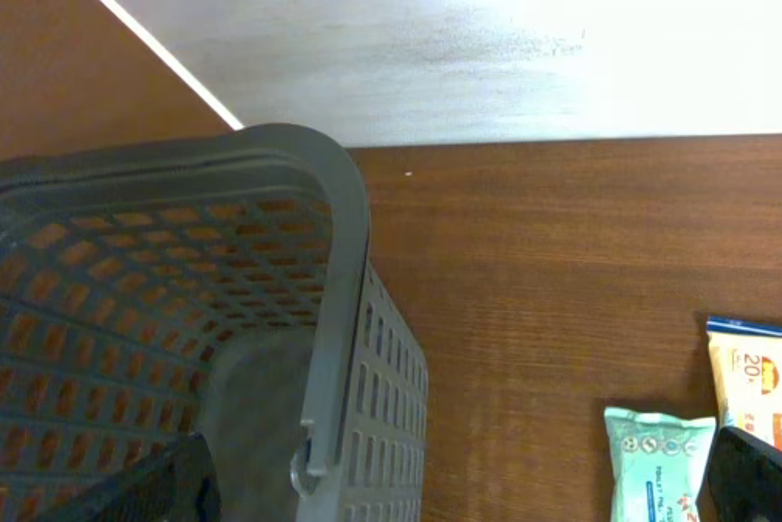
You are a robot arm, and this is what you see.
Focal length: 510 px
Operator: How far away from the fingertips is the green packet? Roughly is fine.
Robot: about 35 centimetres
Operator: Should the hand be moved left or right to match up with the grey basket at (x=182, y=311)?
Robot: left
